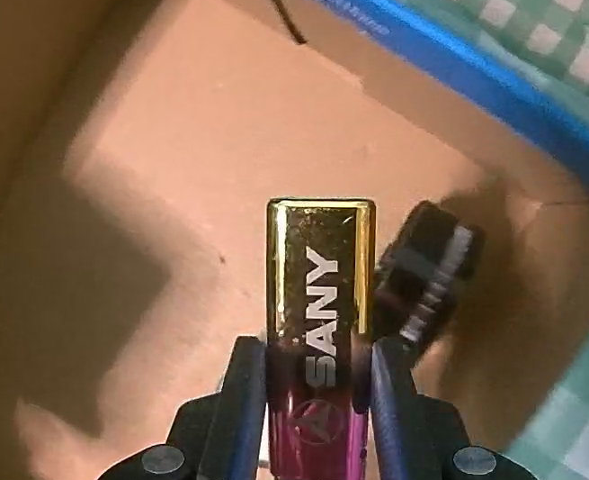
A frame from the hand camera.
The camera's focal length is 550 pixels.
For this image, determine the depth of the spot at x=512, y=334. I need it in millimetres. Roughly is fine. 166 mm
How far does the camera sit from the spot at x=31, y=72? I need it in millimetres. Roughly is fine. 225 mm
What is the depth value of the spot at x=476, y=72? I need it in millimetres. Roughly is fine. 121 mm
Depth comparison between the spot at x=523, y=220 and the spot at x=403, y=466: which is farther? The spot at x=523, y=220
